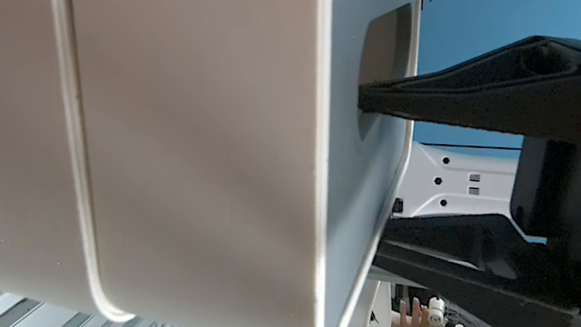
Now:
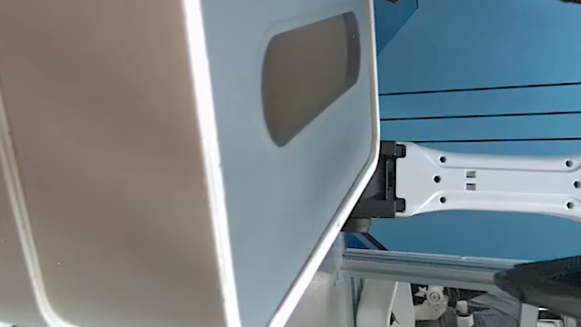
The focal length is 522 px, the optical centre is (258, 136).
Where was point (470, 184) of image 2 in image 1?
[473, 188]
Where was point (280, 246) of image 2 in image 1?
[350, 248]
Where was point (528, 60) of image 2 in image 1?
hidden
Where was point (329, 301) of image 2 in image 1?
hidden
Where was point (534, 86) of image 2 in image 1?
hidden
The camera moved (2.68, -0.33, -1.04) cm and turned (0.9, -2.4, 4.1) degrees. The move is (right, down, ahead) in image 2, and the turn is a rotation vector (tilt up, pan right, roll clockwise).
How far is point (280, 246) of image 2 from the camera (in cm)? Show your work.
Same point in image 1: (350, 248)
Lens distortion: small, but non-square pixels can throw off triangulation
Depth by eye ~ 14.8 cm
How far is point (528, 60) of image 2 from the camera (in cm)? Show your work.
Same point in image 1: hidden, so can't triangulate
Depth by eye ~ 71.2 cm
